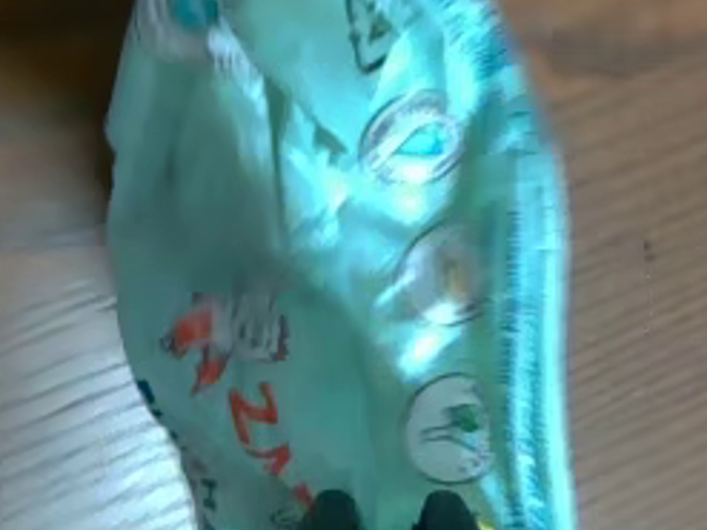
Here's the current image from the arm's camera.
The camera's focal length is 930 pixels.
- Estimate how far from the lens the point at [642, 207] is.
(A) 54.3 centimetres
(B) 93.1 centimetres
(C) 18.4 centimetres
(D) 31.6 centimetres
- (C)
- Let me know the depth of the point at [52, 164].
(A) 7.9 centimetres
(B) 26.6 centimetres
(C) 14.5 centimetres
- (C)
- what depth is the point at [104, 190] at
(A) 42.7 centimetres
(B) 14.9 centimetres
(C) 72.5 centimetres
(D) 25.2 centimetres
- (B)
- Which one's nearer, the point at [322, 511] or the point at [118, 18]?
(A) the point at [322, 511]
(B) the point at [118, 18]
- (A)
- Are the camera and the point at [24, 233] separated by more than 9 centimetres?
(A) Yes
(B) No
- (A)
- What is the direct line distance between the point at [642, 207] and the point at [24, 233]?
(A) 5.3 centimetres
(B) 11.6 centimetres
- (B)
- Along the viewing direction, how far away is the point at [184, 508]?
(A) 17.1 centimetres
(B) 27.3 centimetres
- (A)
